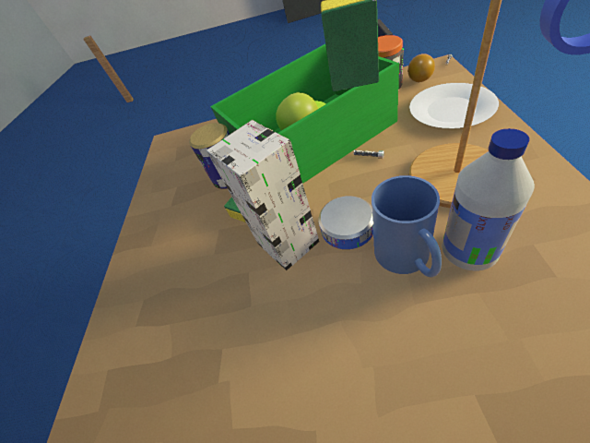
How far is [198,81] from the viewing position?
8.295 feet

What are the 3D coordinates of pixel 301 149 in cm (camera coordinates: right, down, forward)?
(1.2, -12.4, 53.0)

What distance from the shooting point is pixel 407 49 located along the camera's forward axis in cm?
206.5

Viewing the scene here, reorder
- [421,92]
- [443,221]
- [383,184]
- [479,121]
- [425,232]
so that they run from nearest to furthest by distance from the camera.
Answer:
[425,232] < [383,184] < [443,221] < [479,121] < [421,92]

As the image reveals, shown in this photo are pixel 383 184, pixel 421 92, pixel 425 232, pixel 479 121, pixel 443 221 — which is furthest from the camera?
pixel 421 92

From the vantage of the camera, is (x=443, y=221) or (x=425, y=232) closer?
(x=425, y=232)

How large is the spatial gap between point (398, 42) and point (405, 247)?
0.484 metres

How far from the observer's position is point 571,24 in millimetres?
1805

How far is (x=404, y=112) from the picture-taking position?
647mm

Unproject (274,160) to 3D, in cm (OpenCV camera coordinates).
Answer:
(-2.3, -6.8, 33.8)

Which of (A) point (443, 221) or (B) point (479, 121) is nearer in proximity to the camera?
(A) point (443, 221)

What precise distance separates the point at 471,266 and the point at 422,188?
0.399 feet

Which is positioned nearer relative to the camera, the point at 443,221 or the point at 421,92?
the point at 443,221

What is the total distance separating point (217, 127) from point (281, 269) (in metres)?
0.292

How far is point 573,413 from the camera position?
0.959 feet

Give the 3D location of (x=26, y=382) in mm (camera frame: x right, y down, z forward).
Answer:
(-995, 596, 1133)

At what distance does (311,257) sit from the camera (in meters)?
0.471

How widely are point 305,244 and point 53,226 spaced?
1856 mm

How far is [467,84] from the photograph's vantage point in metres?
0.631

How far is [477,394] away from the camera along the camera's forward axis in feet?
1.043

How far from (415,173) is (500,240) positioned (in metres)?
0.194

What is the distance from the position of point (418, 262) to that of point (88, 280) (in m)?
1.500

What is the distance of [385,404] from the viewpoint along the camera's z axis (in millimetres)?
331
